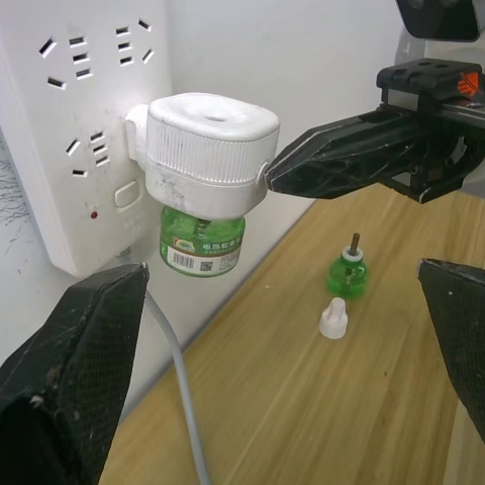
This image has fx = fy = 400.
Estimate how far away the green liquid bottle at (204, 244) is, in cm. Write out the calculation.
Physical size: about 4.2 cm
Opposite edges: (160, 238), (240, 250)
Apparent size = sqrt((240 - 160)^2 + (250 - 238)^2) = 81 px
Depth = focal length * physical size / apparent size = 400 * 4.2 / 81 = 20.7 cm
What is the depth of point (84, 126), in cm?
17.3
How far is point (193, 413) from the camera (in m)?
0.329
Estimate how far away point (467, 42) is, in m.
0.171
